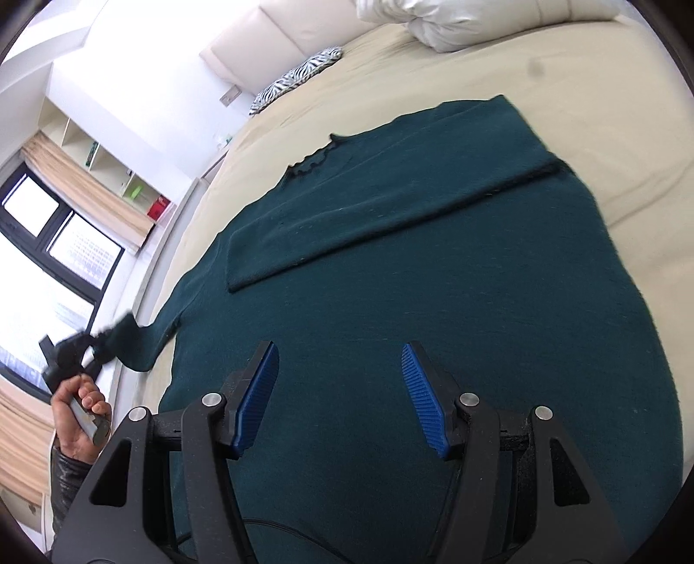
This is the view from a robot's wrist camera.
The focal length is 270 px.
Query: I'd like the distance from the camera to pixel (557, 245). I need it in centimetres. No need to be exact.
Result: It's about 12 centimetres away.
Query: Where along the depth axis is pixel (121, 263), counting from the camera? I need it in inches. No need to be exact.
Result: It's roughly 70 inches from the lens.
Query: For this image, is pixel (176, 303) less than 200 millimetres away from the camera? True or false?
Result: false
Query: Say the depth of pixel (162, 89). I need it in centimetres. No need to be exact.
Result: The camera is 125 centimetres from pixel (162, 89).
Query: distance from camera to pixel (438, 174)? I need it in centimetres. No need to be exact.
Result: Roughly 20 centimetres.
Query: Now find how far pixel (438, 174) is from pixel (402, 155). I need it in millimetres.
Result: Estimated: 57 millimetres.
